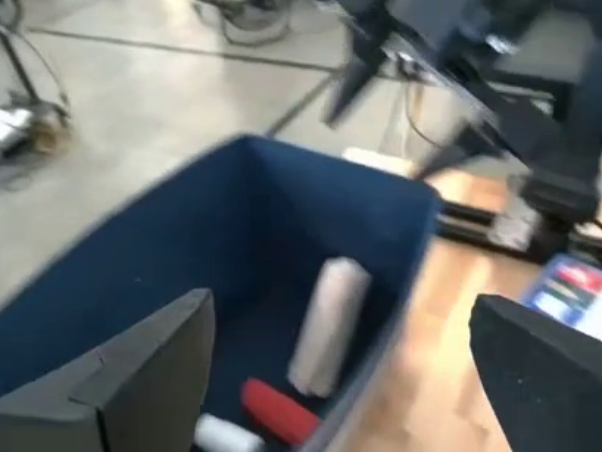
<question>Where along the depth axis is the surface at [273, 130], counting from the camera (cm)?</question>
<answer>268.6</answer>
<question>How far does the surface at [373, 298] lie from the point of view of this shot (cm)?</question>
<answer>61.3</answer>
<question>What is the direct line distance between the surface at [273, 130] and the surface at [81, 115] (cm)?</question>
<answer>132.5</answer>
